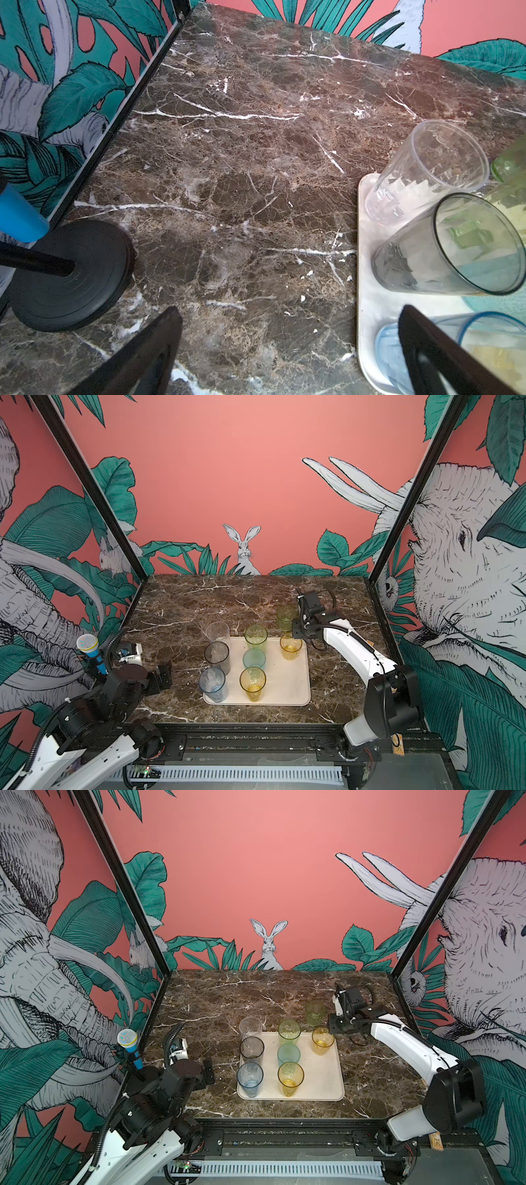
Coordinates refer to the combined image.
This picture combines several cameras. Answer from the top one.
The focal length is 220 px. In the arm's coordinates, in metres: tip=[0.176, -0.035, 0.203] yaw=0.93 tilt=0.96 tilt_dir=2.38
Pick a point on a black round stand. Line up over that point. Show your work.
Black round stand: pixel (73, 276)
Going straight down, the gripper lands at: (262, 317)
Error right in the picture ~ -0.211 m
Error up in the picture ~ 0.039 m
Picture right, in the arm's axes = (cos(yaw), sin(yaw)) = (cos(0.93), sin(0.93)) = (0.598, 0.802)
Picture up, in the arm's axes = (-sin(yaw), cos(yaw)) = (-0.802, 0.598)
Move = error right * picture right + error up * picture up = -0.211 * (0.598, 0.802) + 0.039 * (-0.802, 0.598) = (-0.157, -0.146) m
Target = tip + move = (0.176, -0.035) + (-0.157, -0.146) = (0.019, -0.181) m
Distance to move = sqrt((-0.157)**2 + (-0.146)**2) = 0.214 m
Already lined up (within 0.02 m)? 0.214 >= 0.02, so no
